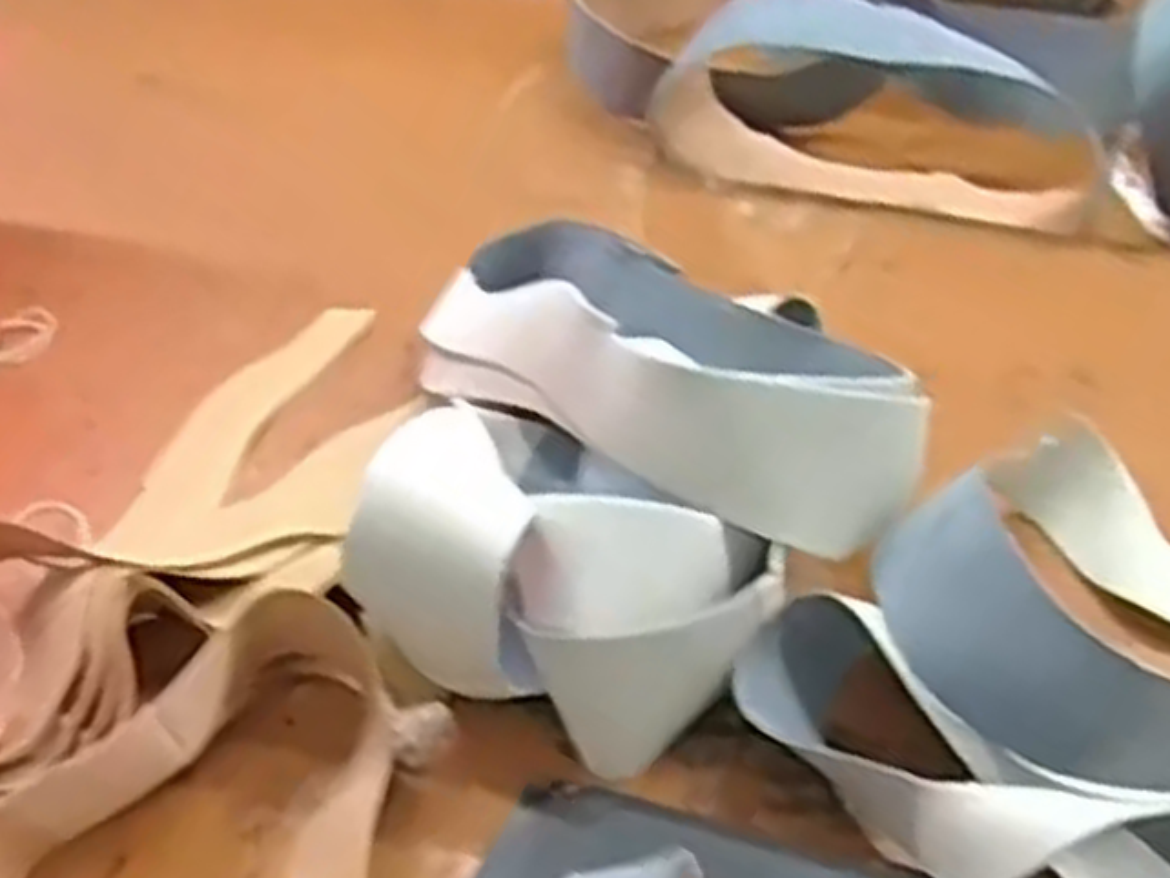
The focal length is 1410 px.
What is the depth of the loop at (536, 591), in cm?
50.2
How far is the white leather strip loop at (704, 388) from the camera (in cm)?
59.1
